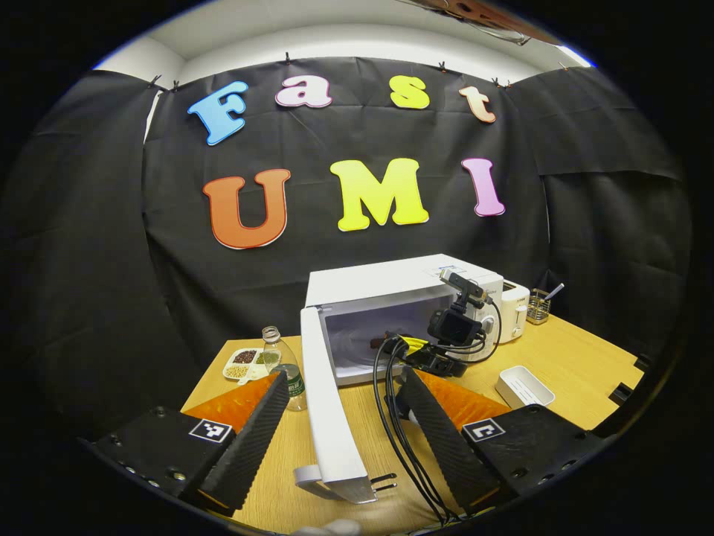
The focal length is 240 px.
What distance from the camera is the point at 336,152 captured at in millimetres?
746

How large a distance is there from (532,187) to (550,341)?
84.7cm

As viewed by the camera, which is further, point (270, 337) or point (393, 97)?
point (393, 97)

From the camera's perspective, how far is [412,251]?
0.83 m

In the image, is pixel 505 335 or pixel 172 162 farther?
pixel 172 162

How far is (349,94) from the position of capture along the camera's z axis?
0.70m

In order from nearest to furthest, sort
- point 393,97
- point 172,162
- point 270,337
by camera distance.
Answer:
point 270,337 < point 172,162 < point 393,97

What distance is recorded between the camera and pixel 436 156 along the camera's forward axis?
807 mm

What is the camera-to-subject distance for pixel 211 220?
66.4cm

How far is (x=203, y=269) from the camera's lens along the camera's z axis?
67.2cm

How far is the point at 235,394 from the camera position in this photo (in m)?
0.10

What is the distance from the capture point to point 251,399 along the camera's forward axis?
0.10 meters

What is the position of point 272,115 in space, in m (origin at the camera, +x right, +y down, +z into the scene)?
(-0.304, -0.640, 0.661)

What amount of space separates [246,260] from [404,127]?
32.06 inches

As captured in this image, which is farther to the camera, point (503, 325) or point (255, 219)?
point (255, 219)

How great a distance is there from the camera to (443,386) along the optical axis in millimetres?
114

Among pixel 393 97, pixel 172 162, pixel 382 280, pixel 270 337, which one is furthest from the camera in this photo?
pixel 393 97

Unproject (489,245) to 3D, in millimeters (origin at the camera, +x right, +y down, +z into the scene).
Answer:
(546, -108, 867)

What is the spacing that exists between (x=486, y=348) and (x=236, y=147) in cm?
100.7

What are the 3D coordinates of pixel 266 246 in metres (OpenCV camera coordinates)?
(-0.289, -0.081, 0.720)

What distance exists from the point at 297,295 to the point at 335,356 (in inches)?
12.05

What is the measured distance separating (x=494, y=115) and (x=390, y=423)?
138.4cm

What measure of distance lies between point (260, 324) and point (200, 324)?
0.770 ft
